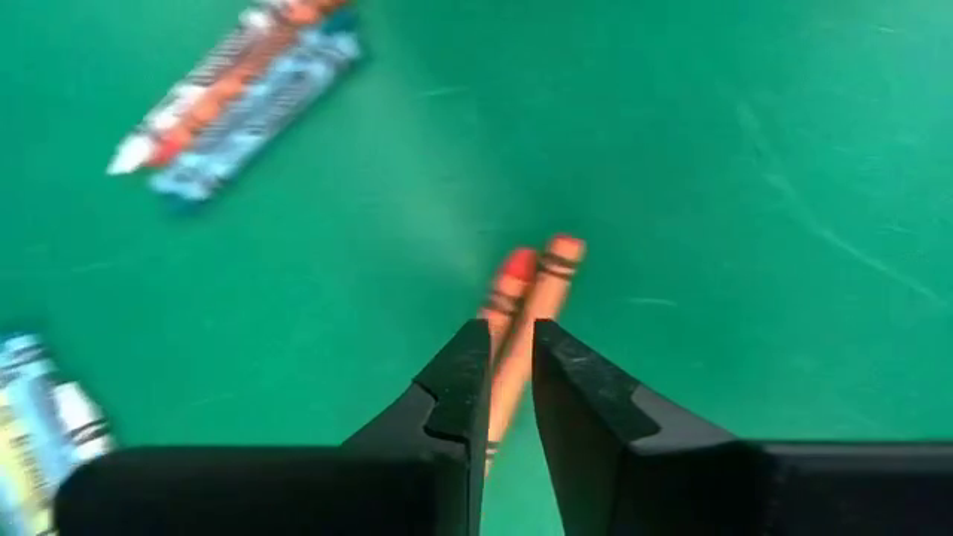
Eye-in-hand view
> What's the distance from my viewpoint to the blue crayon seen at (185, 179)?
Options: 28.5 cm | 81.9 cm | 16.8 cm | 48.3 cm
16.8 cm
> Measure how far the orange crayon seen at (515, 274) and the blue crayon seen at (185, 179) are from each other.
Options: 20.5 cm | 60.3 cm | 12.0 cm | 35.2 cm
12.0 cm
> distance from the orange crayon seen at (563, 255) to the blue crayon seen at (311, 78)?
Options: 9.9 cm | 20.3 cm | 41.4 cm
9.9 cm
